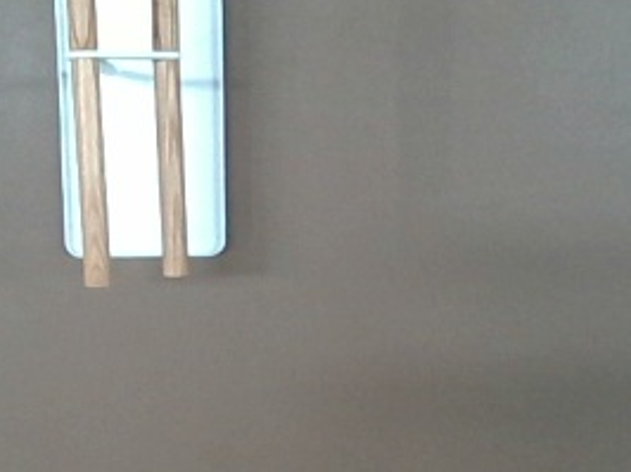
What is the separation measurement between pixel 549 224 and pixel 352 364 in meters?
0.158

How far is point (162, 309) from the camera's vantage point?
610 mm

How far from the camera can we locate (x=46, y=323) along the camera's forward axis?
1.988 feet

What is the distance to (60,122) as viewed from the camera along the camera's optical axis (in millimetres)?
593

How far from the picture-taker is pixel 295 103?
0.603m

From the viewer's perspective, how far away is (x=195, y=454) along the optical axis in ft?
2.038

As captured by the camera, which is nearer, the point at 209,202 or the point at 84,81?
the point at 84,81

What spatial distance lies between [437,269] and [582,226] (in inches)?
3.83

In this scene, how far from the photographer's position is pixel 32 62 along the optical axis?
589 mm

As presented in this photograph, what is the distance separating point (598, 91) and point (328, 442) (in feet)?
0.947

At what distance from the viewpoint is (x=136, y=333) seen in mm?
611

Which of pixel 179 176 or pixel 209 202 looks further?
pixel 209 202

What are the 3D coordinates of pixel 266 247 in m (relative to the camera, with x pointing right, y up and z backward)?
(-0.033, -0.008, -0.611)

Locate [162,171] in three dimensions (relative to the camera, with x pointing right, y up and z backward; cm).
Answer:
(-8.5, 3.5, -50.2)

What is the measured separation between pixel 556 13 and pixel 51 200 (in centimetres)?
34.6

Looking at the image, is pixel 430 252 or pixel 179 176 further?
pixel 430 252

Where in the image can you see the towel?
(136, 65)

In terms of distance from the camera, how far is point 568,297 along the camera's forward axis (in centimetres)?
62.6
